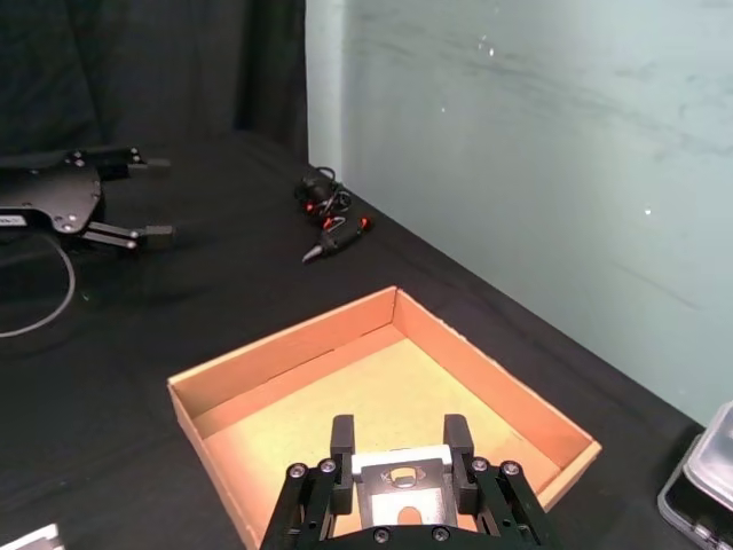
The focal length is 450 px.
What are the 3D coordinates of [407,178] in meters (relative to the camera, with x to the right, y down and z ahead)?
(0.090, -0.210, 0.971)

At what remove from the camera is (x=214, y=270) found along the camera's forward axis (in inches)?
18.36

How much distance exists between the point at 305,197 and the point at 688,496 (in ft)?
1.516

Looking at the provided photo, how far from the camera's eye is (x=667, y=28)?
51.9 centimetres

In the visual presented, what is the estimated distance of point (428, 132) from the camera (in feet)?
2.886

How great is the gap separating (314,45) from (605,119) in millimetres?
661

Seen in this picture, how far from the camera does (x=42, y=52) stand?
691 mm

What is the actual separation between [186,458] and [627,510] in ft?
0.956

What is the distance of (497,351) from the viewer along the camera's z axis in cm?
40.6

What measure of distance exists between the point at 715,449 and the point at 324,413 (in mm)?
254

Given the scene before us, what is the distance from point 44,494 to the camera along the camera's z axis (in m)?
0.267

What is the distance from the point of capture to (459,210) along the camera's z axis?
0.872 metres

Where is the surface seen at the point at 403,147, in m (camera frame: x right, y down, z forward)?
(0.081, -0.272, 0.953)

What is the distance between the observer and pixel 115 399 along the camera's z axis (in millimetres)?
327

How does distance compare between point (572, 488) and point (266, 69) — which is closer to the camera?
point (572, 488)

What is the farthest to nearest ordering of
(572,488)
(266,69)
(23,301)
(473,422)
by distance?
(266,69) > (23,301) > (473,422) > (572,488)

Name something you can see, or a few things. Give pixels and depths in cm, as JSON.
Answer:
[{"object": "angle iron", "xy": [400, 482], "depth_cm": 14.4}]

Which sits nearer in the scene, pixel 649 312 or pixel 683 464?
pixel 683 464
